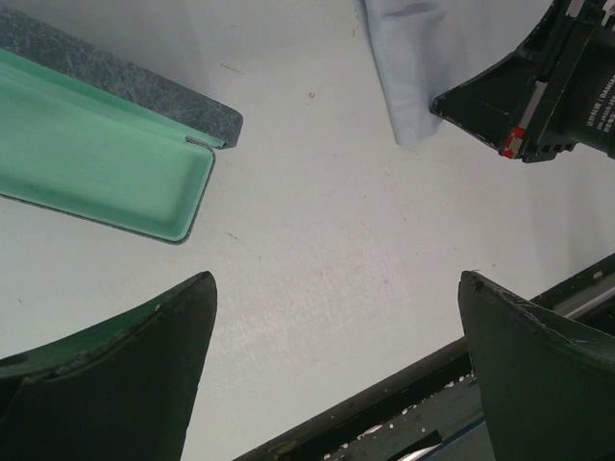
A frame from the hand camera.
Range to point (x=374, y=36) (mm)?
~308 mm
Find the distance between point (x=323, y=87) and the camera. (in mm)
~302 mm
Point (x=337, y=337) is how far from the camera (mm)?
~340 mm
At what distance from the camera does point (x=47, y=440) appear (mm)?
~68 mm
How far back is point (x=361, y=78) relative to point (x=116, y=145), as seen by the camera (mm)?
~46 mm
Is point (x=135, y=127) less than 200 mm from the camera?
no
